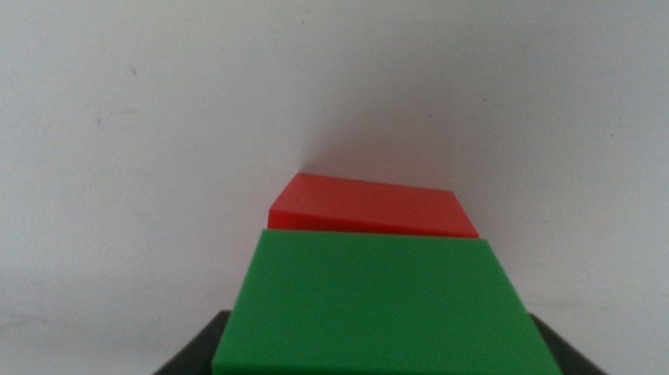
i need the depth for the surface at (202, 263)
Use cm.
about 18.5 centimetres

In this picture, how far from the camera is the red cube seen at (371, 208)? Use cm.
about 13.9 centimetres

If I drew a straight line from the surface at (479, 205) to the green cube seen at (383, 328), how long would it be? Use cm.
about 9.9 centimetres

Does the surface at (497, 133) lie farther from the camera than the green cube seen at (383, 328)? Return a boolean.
true

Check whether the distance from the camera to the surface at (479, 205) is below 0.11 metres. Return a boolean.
false

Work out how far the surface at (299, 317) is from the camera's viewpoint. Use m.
about 0.090 metres

